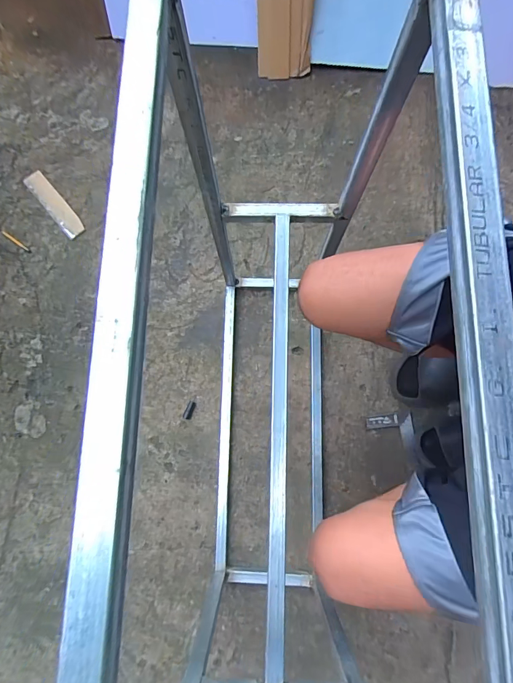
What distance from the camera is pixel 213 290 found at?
31.93 inches

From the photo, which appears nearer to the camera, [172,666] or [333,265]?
[333,265]

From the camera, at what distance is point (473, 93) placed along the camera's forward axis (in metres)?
0.20

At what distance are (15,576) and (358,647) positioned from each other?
0.66m

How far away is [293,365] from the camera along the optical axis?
78.2 centimetres

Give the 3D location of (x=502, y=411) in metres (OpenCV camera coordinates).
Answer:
(0.114, 0.032, 0.169)

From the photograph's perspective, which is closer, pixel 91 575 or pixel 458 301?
pixel 91 575

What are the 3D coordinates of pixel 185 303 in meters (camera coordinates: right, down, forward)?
(-0.157, -0.085, 0.806)

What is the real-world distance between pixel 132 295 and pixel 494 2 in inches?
45.53

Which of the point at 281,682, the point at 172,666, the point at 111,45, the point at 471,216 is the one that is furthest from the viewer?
the point at 111,45

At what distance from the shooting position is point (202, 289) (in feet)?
2.66

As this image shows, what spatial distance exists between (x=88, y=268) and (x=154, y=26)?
26.93 inches

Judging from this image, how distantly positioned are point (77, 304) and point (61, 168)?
335mm

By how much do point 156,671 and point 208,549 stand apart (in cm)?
22.4

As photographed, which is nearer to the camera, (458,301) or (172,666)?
(458,301)

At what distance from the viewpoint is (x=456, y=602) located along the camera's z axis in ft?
1.26

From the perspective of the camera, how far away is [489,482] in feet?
0.54

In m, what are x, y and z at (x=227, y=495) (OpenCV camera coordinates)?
(-0.059, 0.309, 0.730)

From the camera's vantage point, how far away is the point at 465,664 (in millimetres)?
663

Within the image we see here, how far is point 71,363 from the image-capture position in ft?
2.55

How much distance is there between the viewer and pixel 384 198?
85.2 centimetres

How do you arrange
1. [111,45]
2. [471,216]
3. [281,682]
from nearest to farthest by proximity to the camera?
[471,216]
[281,682]
[111,45]

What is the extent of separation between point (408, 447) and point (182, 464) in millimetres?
465
